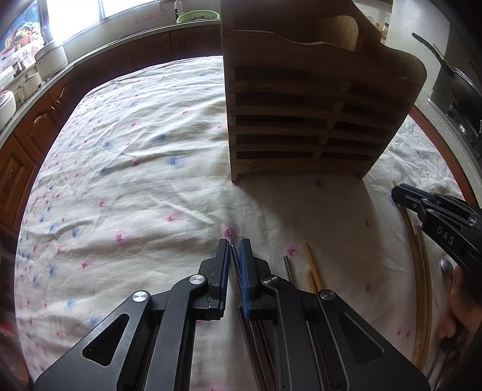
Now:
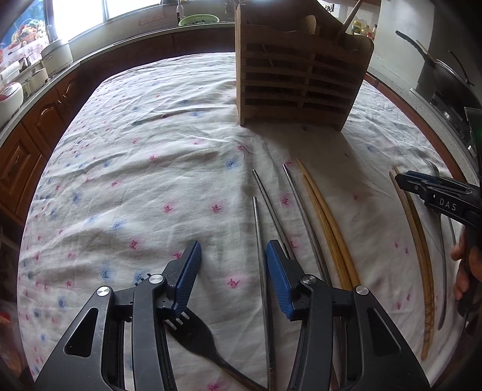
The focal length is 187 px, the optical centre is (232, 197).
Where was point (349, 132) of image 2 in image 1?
[372, 180]
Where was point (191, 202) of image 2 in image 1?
hidden
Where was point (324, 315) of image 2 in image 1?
on the gripper
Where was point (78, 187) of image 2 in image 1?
[52, 258]
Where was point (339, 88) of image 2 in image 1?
[373, 131]
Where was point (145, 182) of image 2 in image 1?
[114, 272]
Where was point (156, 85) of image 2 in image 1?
[135, 107]
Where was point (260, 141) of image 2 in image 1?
[256, 213]
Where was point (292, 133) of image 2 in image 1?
[302, 195]
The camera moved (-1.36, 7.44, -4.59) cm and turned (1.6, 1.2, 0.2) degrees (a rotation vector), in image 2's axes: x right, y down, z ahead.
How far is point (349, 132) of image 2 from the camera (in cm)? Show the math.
Match in image 1: (372, 180)
Lens distortion: too large to triangulate
Estimated depth ≈ 20.8 cm
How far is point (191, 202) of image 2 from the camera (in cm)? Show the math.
Match in image 1: hidden, so can't triangulate
Estimated depth ≈ 14.4 cm
